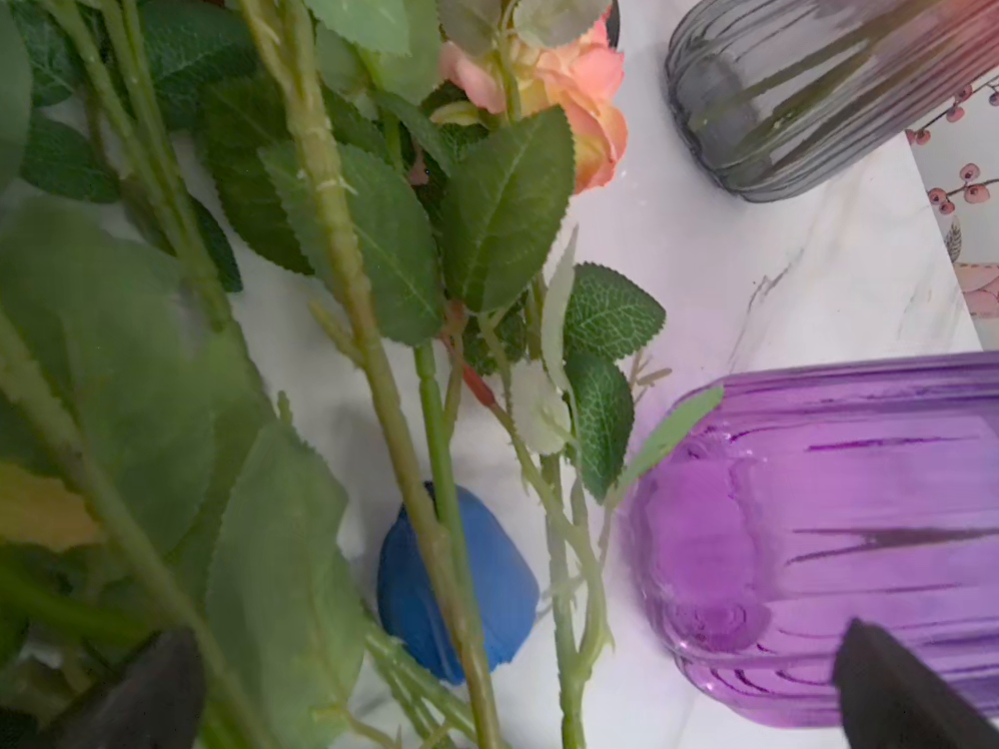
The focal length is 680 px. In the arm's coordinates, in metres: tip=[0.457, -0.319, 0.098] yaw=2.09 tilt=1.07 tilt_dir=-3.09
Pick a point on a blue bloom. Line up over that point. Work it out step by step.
Blue bloom: at (507, 587)
Going straight down, the gripper lands at: (347, 655)
Gap right in the image ≈ 0.035 m
Gap up in the image ≈ 0.012 m
Image right, in the arm's axes = (cos(yaw), sin(yaw)) = (cos(2.09), sin(2.09)) = (-0.496, 0.868)
Image up, in the arm's axes = (-sin(yaw), cos(yaw)) = (-0.868, -0.496)
Move = gap right × image right + gap up × image up = 0.035 × (-0.496, 0.868) + 0.012 × (-0.868, -0.496) = (-0.028, 0.024) m
New position = tip + move = (0.457, -0.319) + (-0.028, 0.024) = (0.429, -0.295) m
Distance to move = √((-0.028)² + 0.024²) = 0.037 m
Lined up before moving (within 0.02 m)? 0.037 ≥ 0.02, so no
